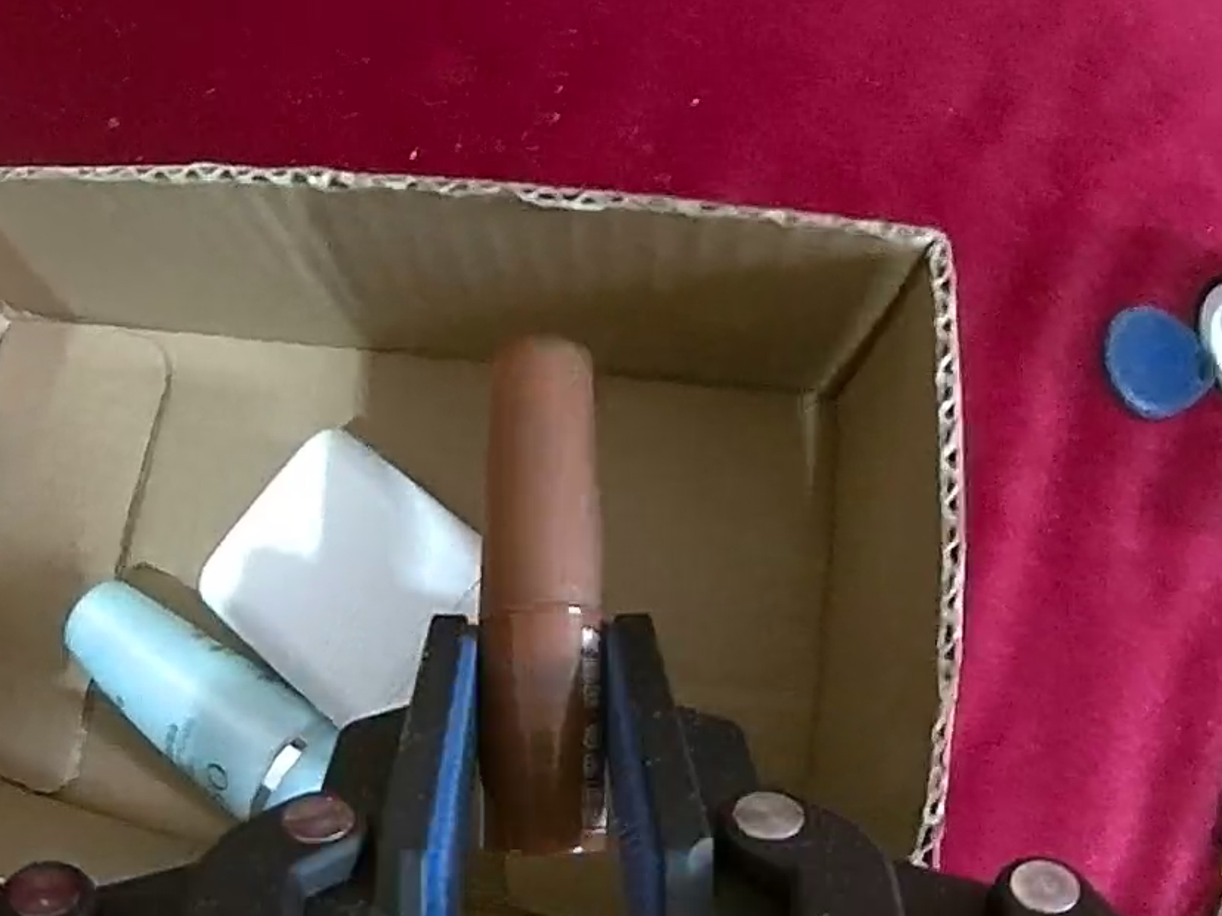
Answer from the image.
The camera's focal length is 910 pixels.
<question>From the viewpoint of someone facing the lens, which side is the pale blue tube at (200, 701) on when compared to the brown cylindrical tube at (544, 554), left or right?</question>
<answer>right</answer>
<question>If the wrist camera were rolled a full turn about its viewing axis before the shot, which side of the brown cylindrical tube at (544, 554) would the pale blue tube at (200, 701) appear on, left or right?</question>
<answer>left</answer>
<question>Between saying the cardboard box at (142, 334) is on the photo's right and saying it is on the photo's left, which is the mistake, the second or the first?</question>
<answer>the first</answer>
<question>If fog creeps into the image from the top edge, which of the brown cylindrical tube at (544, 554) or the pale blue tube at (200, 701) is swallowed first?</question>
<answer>the brown cylindrical tube</answer>
